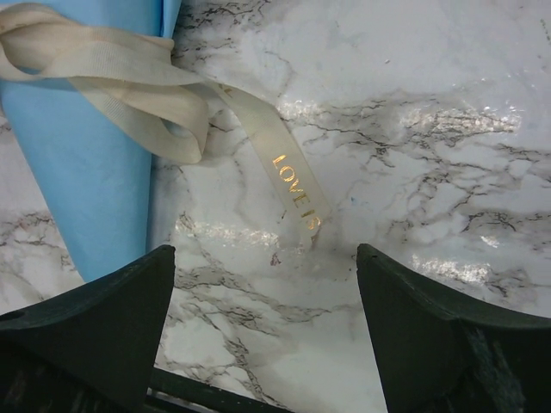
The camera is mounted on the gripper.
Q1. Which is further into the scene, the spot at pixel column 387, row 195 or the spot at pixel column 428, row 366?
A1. I'd go with the spot at pixel column 387, row 195.

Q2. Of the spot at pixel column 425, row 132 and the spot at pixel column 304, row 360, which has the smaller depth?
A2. The spot at pixel column 425, row 132, it seems.

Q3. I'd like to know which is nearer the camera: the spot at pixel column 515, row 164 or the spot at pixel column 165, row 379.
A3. The spot at pixel column 515, row 164 is closer to the camera.

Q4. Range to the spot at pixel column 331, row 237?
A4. About 21.1 centimetres from the camera.

